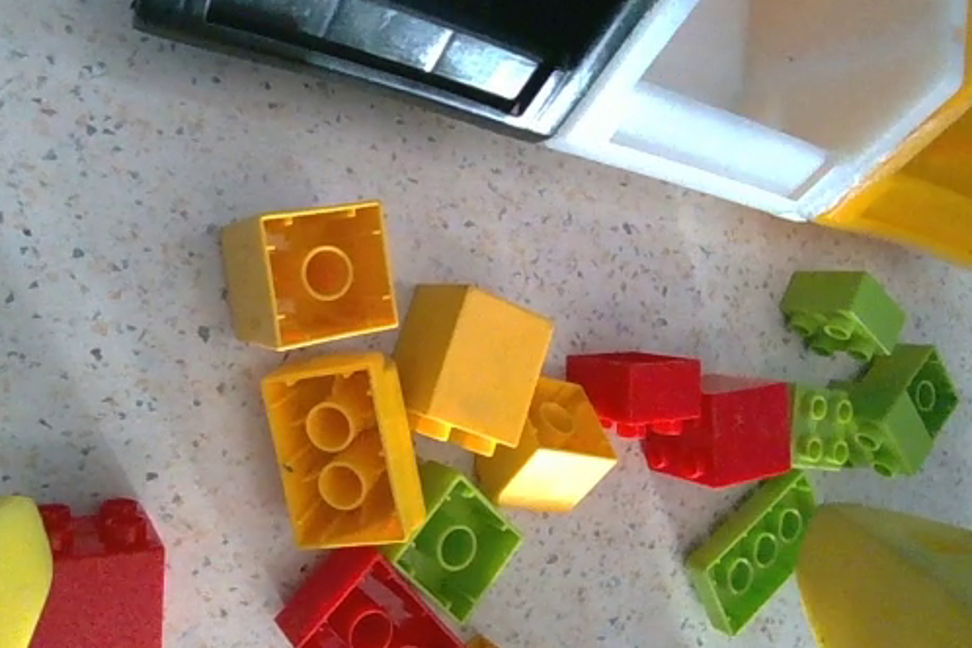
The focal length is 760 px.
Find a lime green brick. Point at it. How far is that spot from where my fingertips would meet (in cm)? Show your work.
Where the fingertips would meet: at (420, 539), depth ≈ 9.3 cm
Lime green brick: at (842, 311), depth ≈ 28.9 cm
Forward = object depth - fingertip depth = 28.9 - 9.3 = 19.6 cm
Right of the fingertips ≈ 16.4 cm
Down from the fingertips ≈ -1.5 cm
Straight-line distance = √(forward² + right² + down²) = √(19.6² + 16.4² + (-1.5)²) = 25.6 cm
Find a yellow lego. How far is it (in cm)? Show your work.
Location: (307, 270)
Edge pixels: (301, 211), (317, 343)
Size in pixels = √((317 - 301)² + (343 - 211)²) = 133 px
Actual size ≈ 3.2 cm
Depth = focal length × actual size / size in pixels = 760 × 3.2 / 133 = 18.3 cm
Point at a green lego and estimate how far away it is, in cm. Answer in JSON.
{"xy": [746, 559], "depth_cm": 28.4}
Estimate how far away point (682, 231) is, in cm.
29.1
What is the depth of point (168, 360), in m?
0.204
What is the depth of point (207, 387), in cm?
20.9
